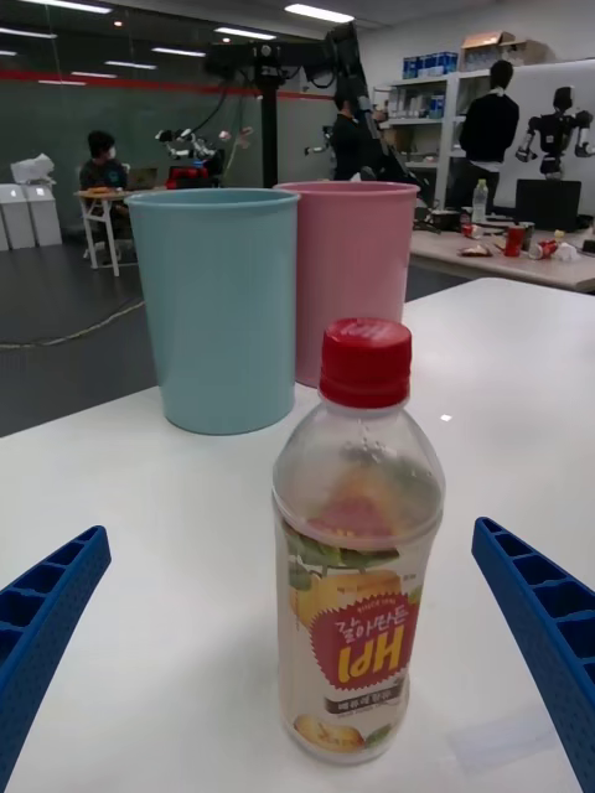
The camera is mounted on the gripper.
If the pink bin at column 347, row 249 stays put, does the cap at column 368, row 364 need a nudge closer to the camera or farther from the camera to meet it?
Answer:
farther
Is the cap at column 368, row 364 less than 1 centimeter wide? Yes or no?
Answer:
no
